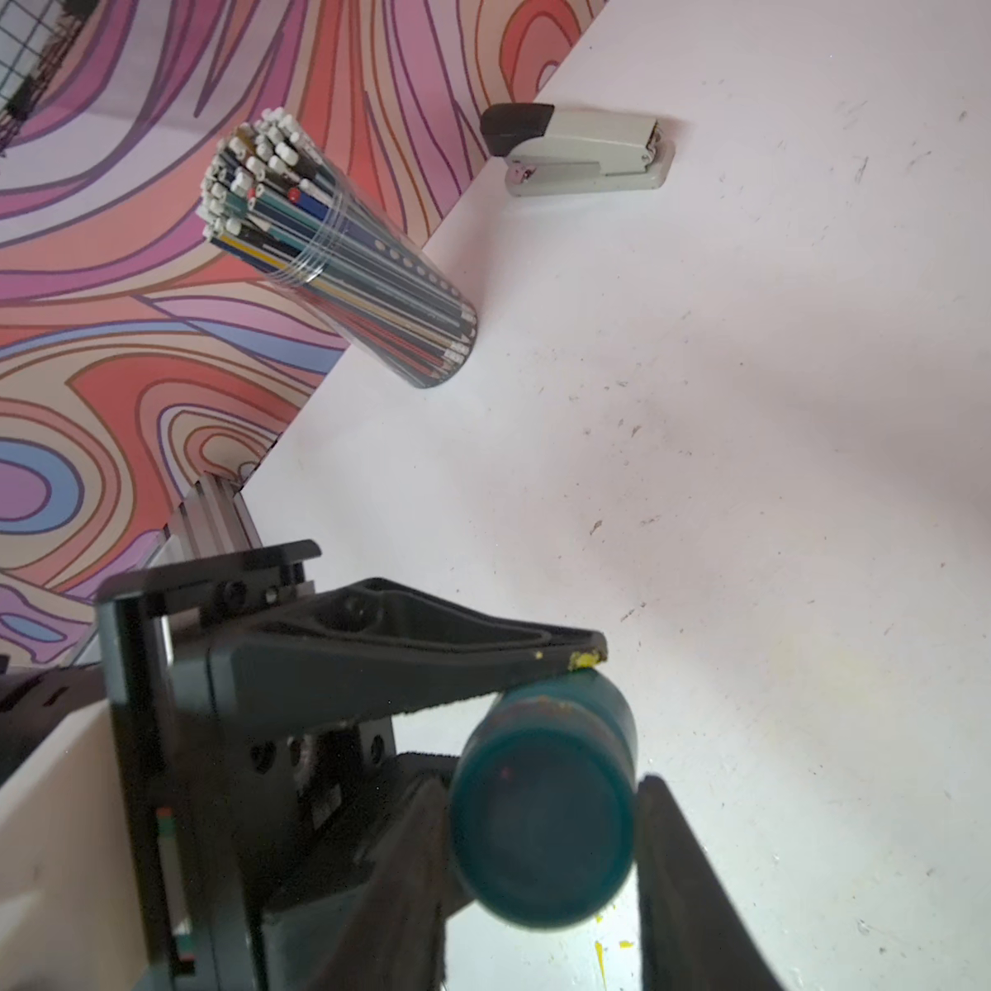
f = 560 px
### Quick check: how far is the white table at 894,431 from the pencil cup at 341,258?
34 centimeters

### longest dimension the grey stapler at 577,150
15 centimeters

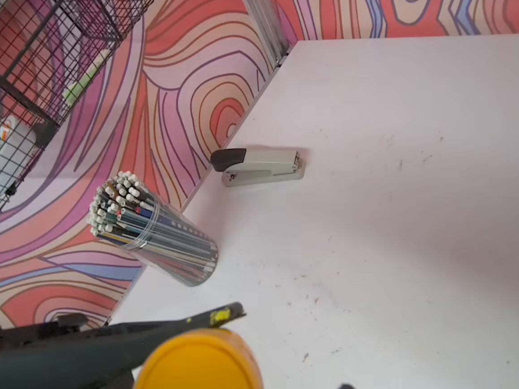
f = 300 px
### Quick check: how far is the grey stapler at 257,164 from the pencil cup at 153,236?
19 centimeters

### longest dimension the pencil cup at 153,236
20 centimeters

